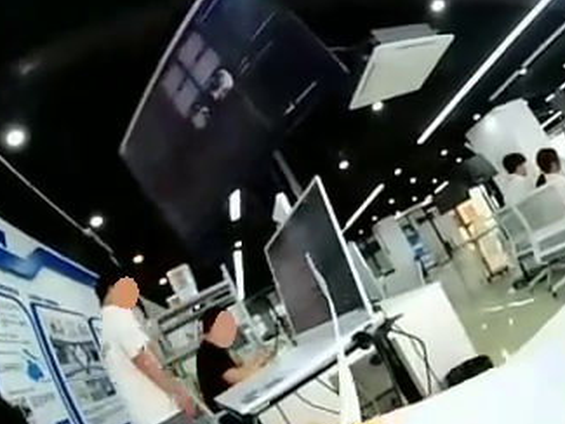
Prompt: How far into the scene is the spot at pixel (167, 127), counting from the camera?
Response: About 81.1 centimeters.

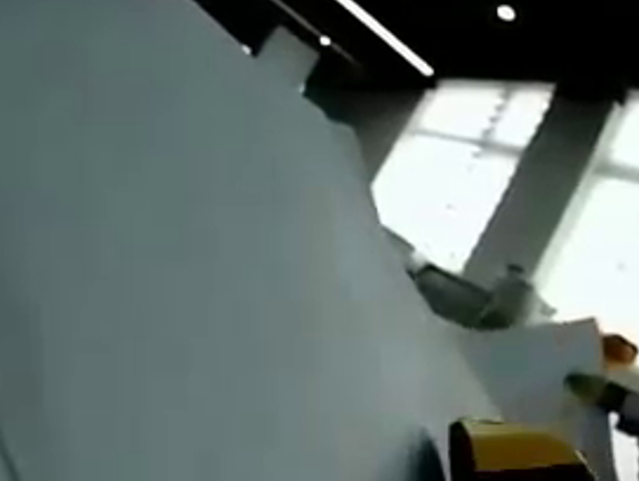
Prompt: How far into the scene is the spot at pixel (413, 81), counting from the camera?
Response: About 541.3 centimeters.

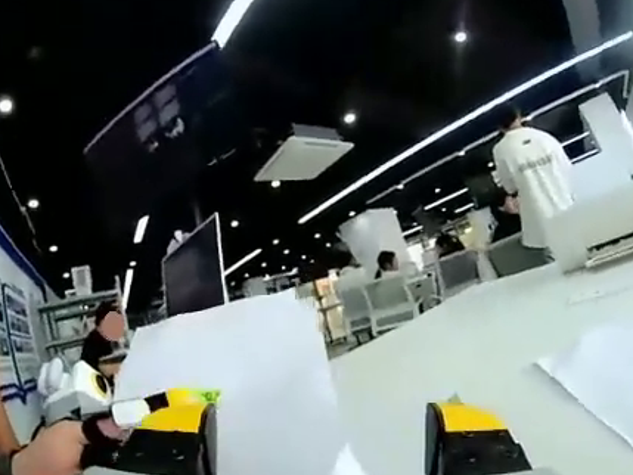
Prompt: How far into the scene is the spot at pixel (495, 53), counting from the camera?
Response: About 271.1 centimeters.

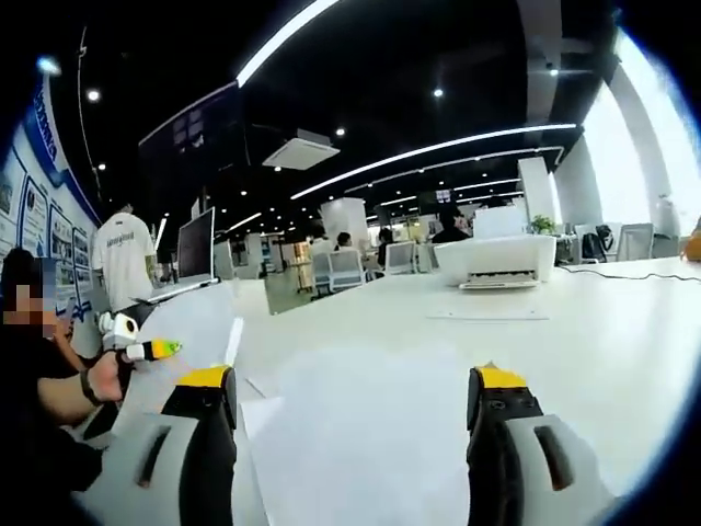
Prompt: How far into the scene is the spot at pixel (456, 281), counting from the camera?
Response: About 75.0 centimeters.

